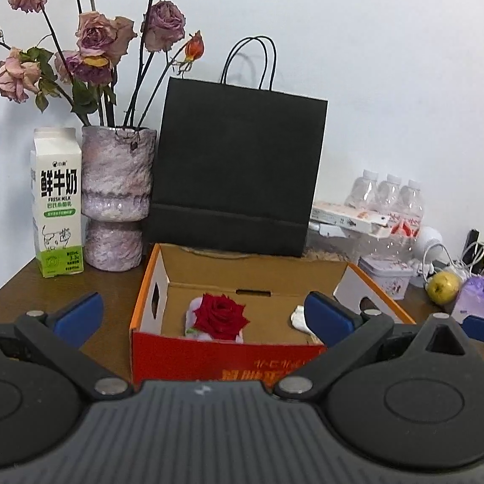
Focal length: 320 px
Operator: Suppose the red rose seen at (221, 319) gets carried past the flower vase to its far side. Would it go right or left across the image?
Robot: left
Operator: Suppose I mirror this picture across its horizontal axis. Would the flower vase then appear on the right or left?
Robot: left
Operator: Suppose you list the objects from nearest to farthest relative to the camera. Is the flower vase listed later than the red rose seen at (221, 319)?
Robot: yes
Operator: If this picture were projected onto a translucent screen, which side would the milk carton seen at (56, 155) be on for someone watching from behind it: right or left?
Robot: right
Operator: If the two were slid sideways, each keeping its distance from the camera, until they overlapped in the picture, which of the flower vase or the red rose seen at (221, 319) would be on top?
Robot: the red rose
